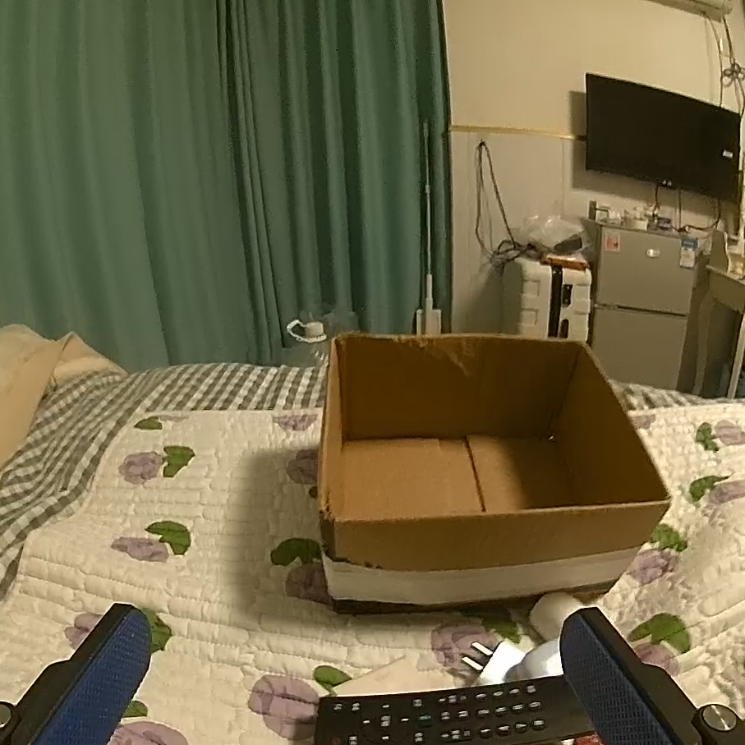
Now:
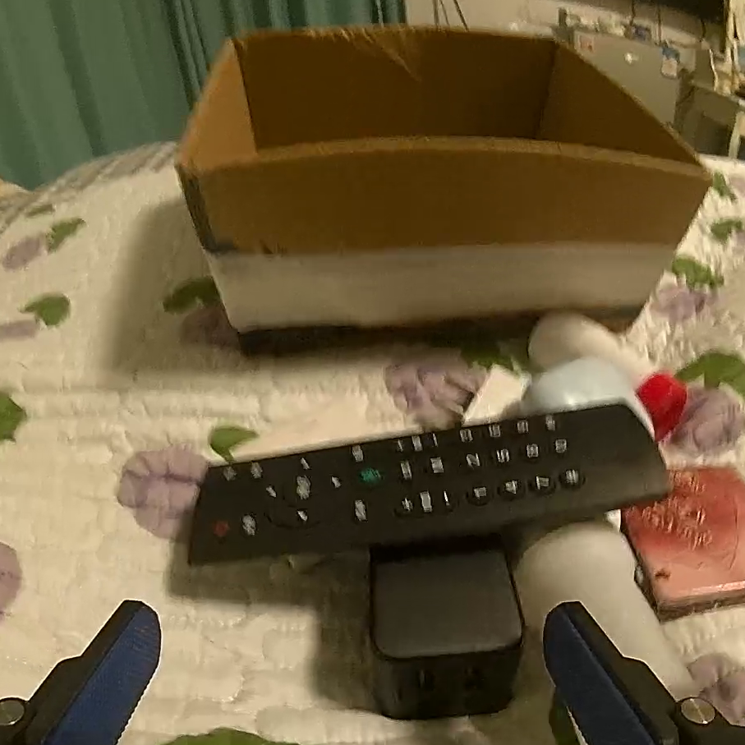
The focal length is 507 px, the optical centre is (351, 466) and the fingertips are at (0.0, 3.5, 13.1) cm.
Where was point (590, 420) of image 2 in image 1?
[555, 686]
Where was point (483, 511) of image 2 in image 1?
[488, 741]
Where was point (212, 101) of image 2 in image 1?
[327, 420]
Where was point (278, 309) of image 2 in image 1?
[367, 593]
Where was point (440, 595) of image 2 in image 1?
out of view
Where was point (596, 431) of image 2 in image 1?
[559, 694]
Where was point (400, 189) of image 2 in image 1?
[460, 540]
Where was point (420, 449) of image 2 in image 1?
[454, 702]
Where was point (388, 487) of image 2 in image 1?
[435, 725]
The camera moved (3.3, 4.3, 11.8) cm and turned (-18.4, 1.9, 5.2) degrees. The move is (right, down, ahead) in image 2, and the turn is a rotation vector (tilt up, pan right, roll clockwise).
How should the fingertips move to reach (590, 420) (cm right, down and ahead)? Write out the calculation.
Same point in image 1: (555, 686)
Lens distortion: too large to triangulate
Depth by eye ≈ 15.1 cm
Right of the camera ≈ 7.8 cm
Down from the camera ≈ -1.5 cm
From the fingertips = (right, down, depth) - fingertips = (7.8, -1.5, 15.1) - (0.0, 3.5, 13.1) = (7.8, -5.0, 2.0) cm
Between the fingers? no
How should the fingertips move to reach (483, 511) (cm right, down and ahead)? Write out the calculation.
Same point in image 1: (488, 741)
Lens distortion: too large to triangulate
Depth by eye ≈ 13.9 cm
Right of the camera = (x - centre x) × depth / focal length = (483 - 351) × 13.9 / 507 = 3.6 cm
Down from the camera = (y - centre y) × depth / focal length = (511 - 466) × 13.9 / 507 = 1.2 cm
From the fingertips = (right, down, depth) - fingertips = (3.6, 1.2, 13.9) - (0.0, 3.5, 13.1) = (3.6, -2.3, 0.8) cm
Between the fingers? no
